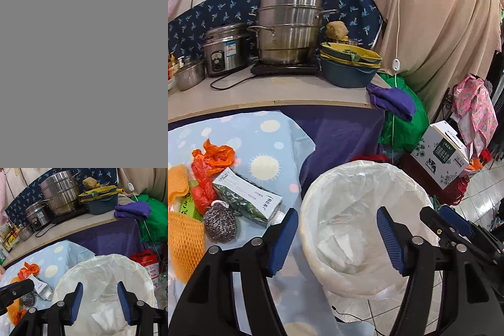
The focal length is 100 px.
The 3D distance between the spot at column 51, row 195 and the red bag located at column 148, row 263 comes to 901 mm.
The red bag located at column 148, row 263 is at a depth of 659 mm.
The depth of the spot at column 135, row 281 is 226 mm.
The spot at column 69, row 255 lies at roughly 446 mm from the camera.
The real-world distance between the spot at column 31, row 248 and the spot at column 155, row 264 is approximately 940 mm.
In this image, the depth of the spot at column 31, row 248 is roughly 601 mm.
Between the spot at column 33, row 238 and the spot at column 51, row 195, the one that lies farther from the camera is the spot at column 33, row 238.
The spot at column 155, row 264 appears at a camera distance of 649 mm.
